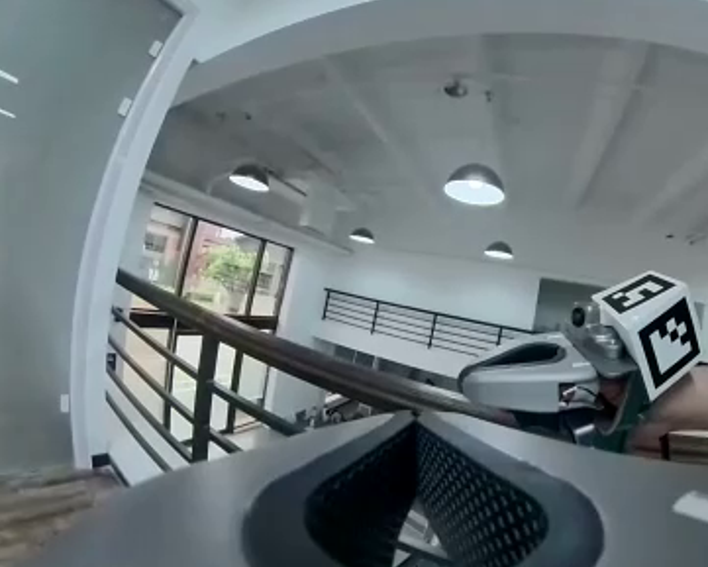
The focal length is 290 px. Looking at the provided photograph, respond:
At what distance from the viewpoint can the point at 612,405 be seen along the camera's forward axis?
16.0cm

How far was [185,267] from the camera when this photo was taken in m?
5.089

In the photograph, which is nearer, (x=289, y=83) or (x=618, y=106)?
(x=618, y=106)

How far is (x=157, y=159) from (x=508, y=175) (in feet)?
17.553

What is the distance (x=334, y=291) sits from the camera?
7556 millimetres

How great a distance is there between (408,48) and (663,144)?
3.370 metres

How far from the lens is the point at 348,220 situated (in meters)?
6.982

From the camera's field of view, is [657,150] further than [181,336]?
No

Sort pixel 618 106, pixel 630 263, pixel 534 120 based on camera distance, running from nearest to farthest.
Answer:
pixel 618 106, pixel 534 120, pixel 630 263

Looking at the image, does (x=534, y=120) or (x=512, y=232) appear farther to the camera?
(x=512, y=232)

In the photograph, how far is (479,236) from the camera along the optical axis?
18.983ft

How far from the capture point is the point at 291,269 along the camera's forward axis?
710.4 cm

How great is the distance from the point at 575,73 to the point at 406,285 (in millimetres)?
5267

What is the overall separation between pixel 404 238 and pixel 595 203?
405.3cm

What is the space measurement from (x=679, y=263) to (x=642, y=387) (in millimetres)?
7241

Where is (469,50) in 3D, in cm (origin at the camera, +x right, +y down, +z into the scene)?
(98.7, -220.1, 216.7)

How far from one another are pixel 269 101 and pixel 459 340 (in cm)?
561.3

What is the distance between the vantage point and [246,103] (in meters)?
3.605

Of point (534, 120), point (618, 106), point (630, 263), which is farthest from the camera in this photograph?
point (630, 263)

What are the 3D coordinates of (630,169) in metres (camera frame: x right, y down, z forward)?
(3.972, -1.691, 2.985)

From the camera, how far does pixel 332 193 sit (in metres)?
4.673

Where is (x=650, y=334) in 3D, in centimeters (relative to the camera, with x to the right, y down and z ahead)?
(20.1, 3.9, 14.1)

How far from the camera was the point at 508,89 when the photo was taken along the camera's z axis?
2492 mm
